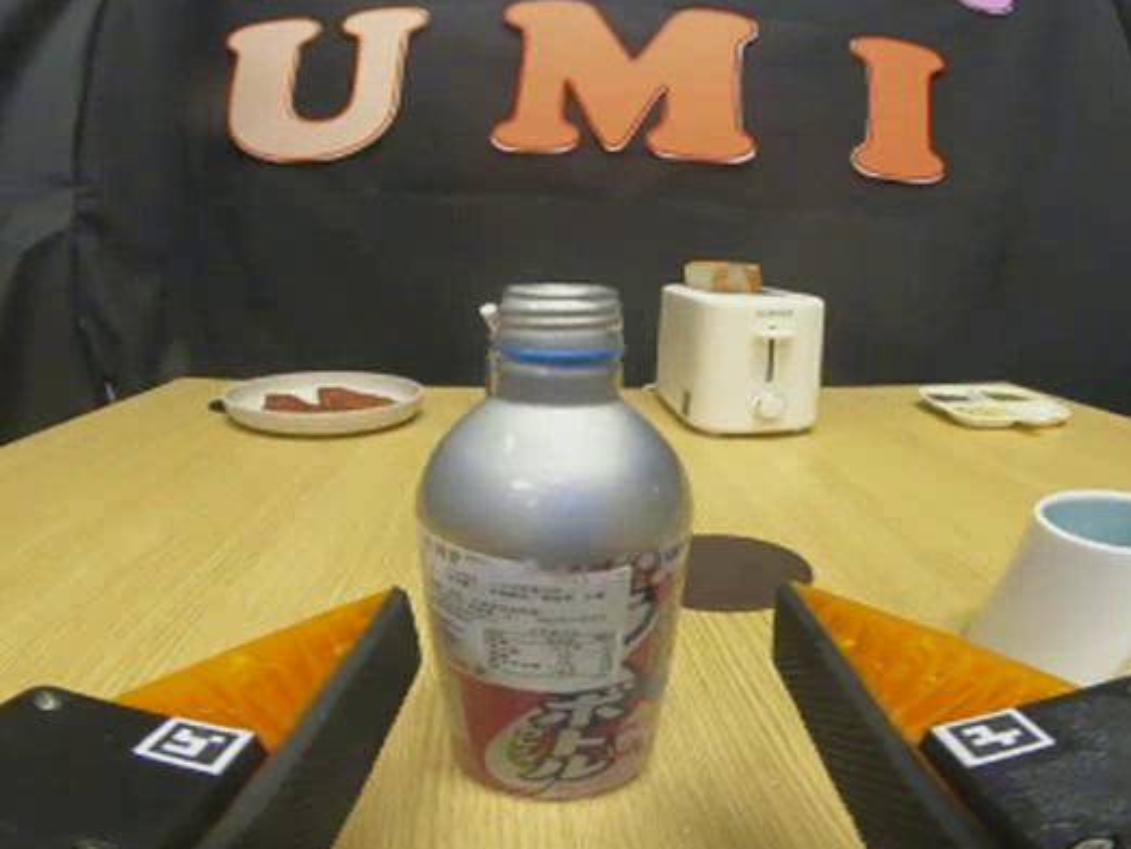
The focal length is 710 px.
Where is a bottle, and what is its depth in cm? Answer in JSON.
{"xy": [553, 549], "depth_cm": 14.8}
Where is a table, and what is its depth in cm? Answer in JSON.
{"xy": [79, 555], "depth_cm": 30.2}
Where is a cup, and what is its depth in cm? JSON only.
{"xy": [1103, 588], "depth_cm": 15.9}
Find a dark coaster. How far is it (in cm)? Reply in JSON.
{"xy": [746, 570], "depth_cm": 34.2}
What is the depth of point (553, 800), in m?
0.17
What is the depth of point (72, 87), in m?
0.72
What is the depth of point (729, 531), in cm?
39.8
